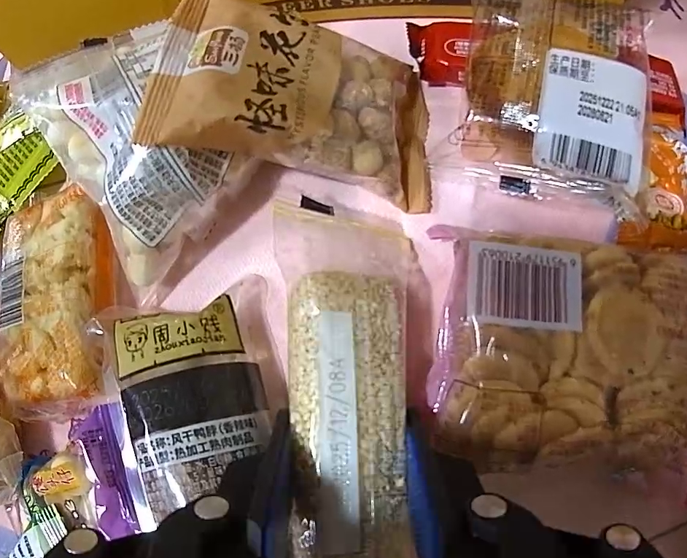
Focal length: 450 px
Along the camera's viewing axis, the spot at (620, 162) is 110 mm out.
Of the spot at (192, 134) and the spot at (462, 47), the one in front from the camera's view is the spot at (192, 134).
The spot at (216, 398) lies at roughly 115 mm from the camera.
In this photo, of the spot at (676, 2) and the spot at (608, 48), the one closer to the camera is the spot at (608, 48).
